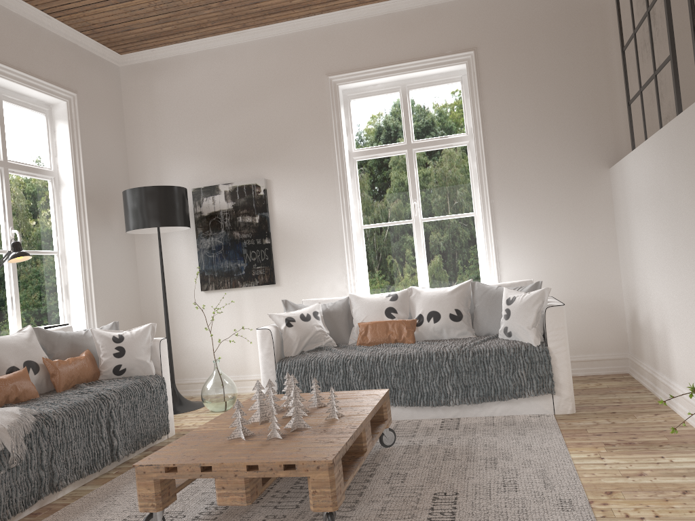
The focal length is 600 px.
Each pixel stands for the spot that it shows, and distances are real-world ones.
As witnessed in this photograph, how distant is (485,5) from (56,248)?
388 cm

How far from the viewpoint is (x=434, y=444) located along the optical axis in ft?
10.4

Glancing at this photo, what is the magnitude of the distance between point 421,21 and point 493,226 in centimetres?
176

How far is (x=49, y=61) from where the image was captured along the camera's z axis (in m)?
4.59

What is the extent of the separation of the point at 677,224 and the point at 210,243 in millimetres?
3604

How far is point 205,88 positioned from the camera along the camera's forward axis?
529 centimetres

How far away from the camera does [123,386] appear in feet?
11.4

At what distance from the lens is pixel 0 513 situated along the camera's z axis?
2511 mm

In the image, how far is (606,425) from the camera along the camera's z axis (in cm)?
320

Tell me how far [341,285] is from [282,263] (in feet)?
1.81

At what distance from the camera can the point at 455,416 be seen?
144 inches

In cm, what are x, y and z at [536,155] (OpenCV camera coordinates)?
(146, -81, 464)

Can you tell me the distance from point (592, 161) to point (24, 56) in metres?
4.25

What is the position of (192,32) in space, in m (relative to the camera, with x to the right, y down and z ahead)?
(-1.31, -1.92, 5.08)

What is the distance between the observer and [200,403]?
4847 millimetres

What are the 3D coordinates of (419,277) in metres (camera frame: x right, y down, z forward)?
(0.60, 0.15, 5.04)

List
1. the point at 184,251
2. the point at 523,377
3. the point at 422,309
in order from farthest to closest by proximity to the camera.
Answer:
the point at 184,251
the point at 422,309
the point at 523,377

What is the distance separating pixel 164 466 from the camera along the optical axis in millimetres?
2221

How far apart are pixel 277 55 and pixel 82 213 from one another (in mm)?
2077

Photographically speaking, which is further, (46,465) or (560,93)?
(560,93)

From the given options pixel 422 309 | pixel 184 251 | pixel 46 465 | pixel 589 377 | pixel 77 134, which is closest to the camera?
pixel 46 465

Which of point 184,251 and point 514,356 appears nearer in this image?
point 514,356

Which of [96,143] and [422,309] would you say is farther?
[96,143]
